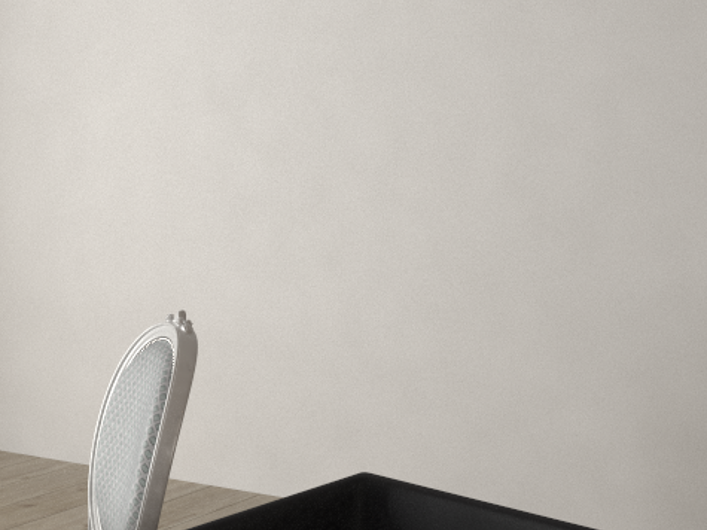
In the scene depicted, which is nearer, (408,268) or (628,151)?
(628,151)

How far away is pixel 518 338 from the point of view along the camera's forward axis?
369cm

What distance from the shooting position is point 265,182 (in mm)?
4092

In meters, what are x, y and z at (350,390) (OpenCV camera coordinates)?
(-0.01, 0.38, 3.99)

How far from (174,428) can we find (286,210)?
226cm

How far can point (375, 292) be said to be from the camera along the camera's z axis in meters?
3.91

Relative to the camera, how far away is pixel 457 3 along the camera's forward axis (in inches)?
146

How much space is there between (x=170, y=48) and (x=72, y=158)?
1.88 feet

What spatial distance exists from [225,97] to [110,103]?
1.58ft

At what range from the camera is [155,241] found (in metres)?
4.34

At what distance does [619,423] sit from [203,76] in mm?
1683

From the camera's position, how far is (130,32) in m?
4.33

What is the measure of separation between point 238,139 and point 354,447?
1.02 metres

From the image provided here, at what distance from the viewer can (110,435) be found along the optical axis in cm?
205

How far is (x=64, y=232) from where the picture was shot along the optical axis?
14.9ft

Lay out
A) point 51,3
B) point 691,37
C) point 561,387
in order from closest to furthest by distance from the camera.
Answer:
1. point 691,37
2. point 561,387
3. point 51,3

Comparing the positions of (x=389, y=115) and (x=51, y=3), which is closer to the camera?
(x=389, y=115)

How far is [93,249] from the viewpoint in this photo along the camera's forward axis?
4.49 metres

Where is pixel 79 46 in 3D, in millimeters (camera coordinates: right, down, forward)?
(-937, -747, 4455)

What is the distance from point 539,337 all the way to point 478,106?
0.66 m

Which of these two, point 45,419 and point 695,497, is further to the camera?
point 45,419

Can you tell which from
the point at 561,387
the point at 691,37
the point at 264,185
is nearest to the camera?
the point at 691,37

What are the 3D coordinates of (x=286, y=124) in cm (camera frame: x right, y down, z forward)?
(-21, -43, 403)
